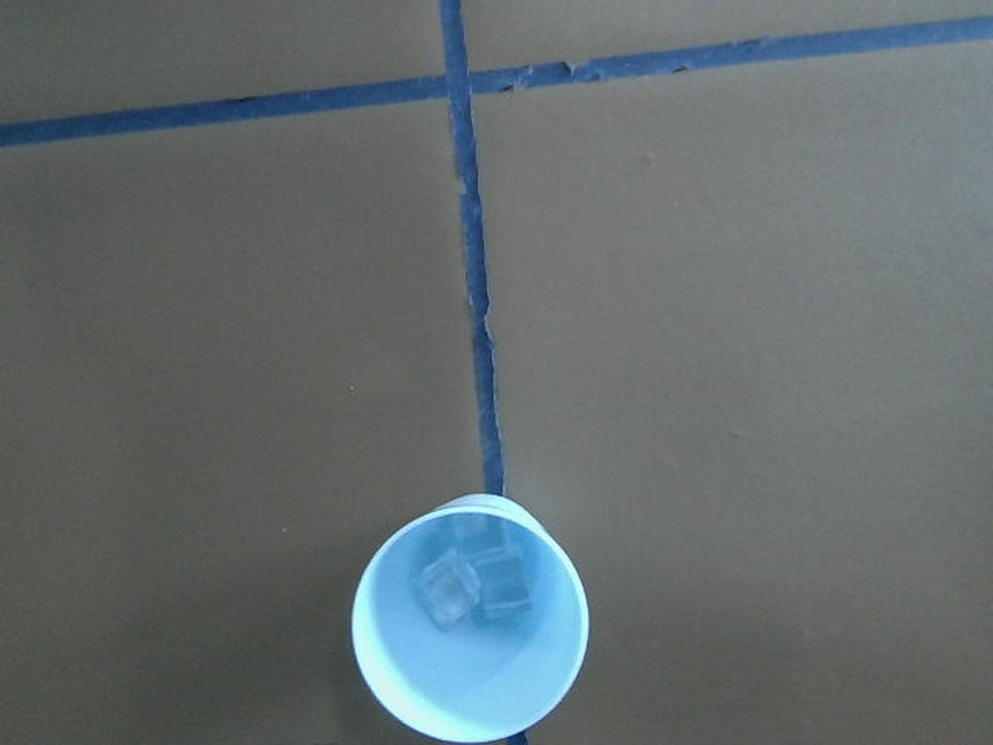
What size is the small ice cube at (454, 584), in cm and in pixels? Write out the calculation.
Real size ≈ 2.6 cm
Edge pixels: (427, 606), (474, 569)
Apparent size = √((474 - 427)² + (606 - 569)²) = 60 px
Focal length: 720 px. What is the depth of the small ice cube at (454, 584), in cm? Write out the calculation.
Depth = focal length · real size / apparent size = 720 · 2.6 / 60 = 31.2 cm
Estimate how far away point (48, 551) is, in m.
0.331
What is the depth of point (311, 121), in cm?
32.9
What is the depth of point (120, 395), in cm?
33.1
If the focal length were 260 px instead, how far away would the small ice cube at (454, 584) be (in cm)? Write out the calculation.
Depth = focal length · real size / apparent size = 260 · 2.6 / 60 = 11.3 cm
